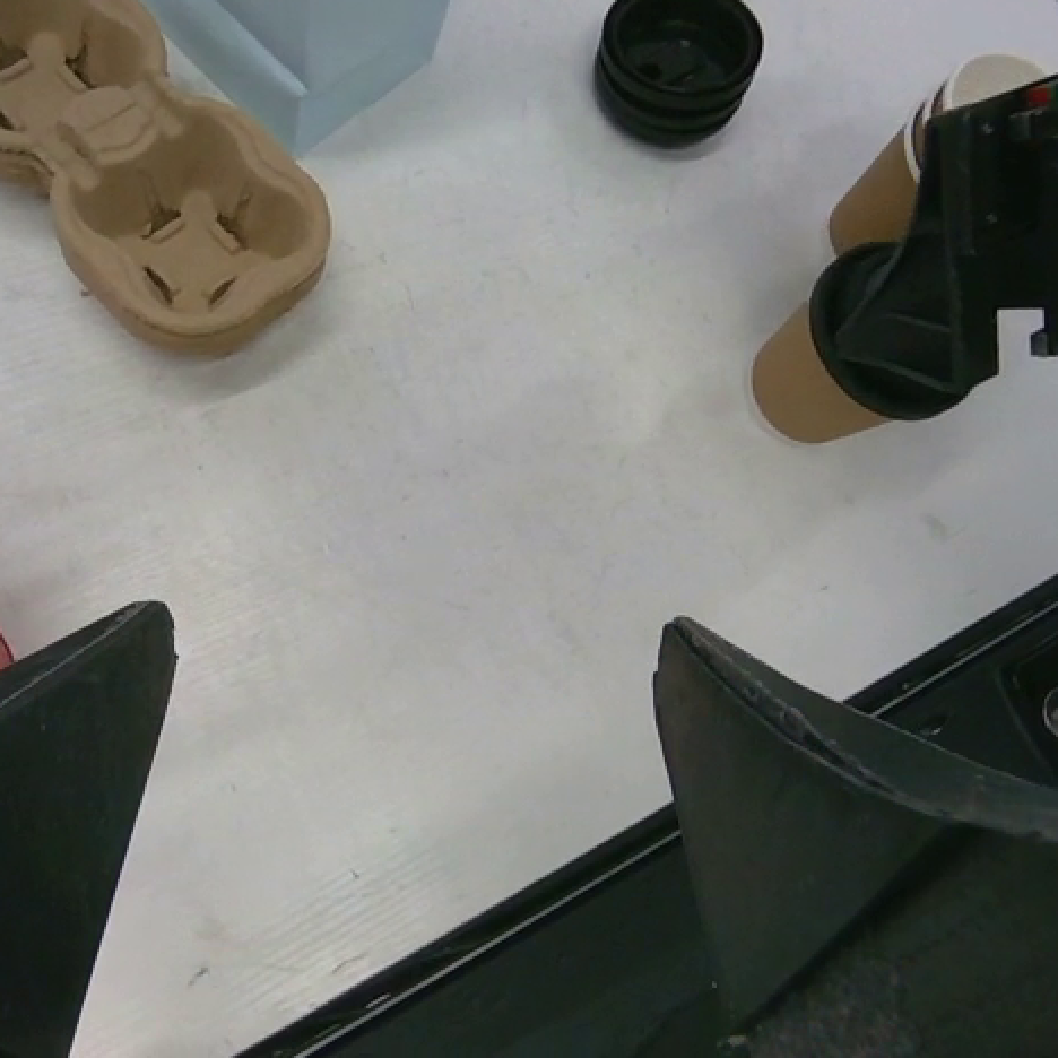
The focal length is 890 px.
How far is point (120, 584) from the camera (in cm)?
40.4
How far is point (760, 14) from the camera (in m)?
0.57
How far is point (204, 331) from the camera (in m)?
0.37
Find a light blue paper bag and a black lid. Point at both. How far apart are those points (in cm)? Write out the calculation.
Light blue paper bag: pixel (301, 48), depth ≈ 40.4 cm
Black lid: pixel (679, 55), depth ≈ 50.9 cm
Offset across the image ≈ 20.8 cm
Depth offset = 50.9 - 40.4 = 10.5 cm
Distance = sqrt(offset across the image^2 + depth offset^2) = sqrt(20.8^2 + 10.5^2) = 23.3 cm
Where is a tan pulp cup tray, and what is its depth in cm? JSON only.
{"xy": [191, 222], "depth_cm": 42.6}
